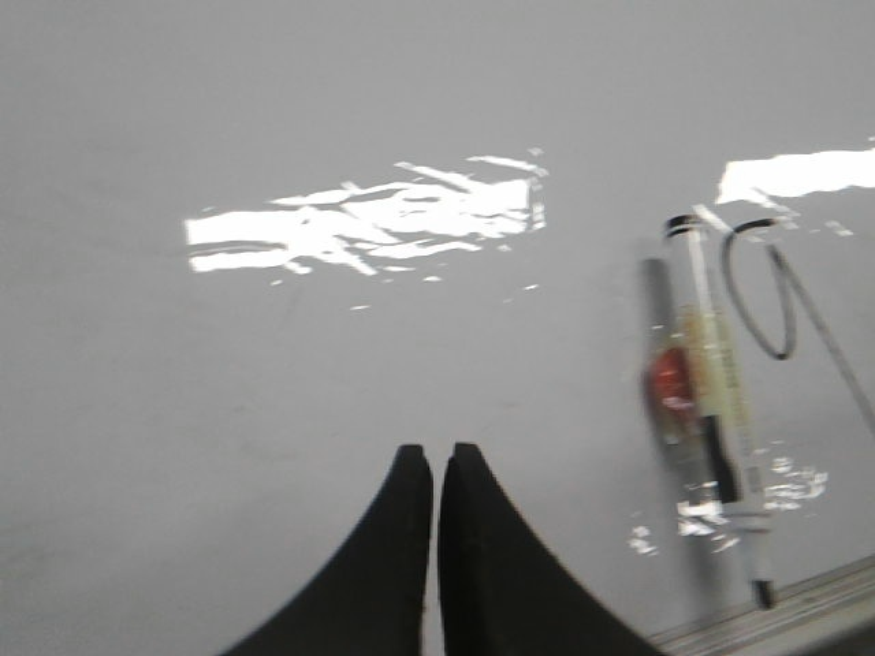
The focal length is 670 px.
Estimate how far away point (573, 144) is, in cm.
29.0
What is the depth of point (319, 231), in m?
0.240
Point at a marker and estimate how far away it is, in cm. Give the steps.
Pixel: (703, 334)
Endpoints: (671, 219), (770, 607)
Size in pixels = √((770 - 671)² + (607 - 219)²) = 400 px
Real size ≈ 14.1 cm
Depth = focal length × real size / size in pixels = 670 × 14.1 / 400 = 23.6 cm
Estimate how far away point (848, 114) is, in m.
0.357
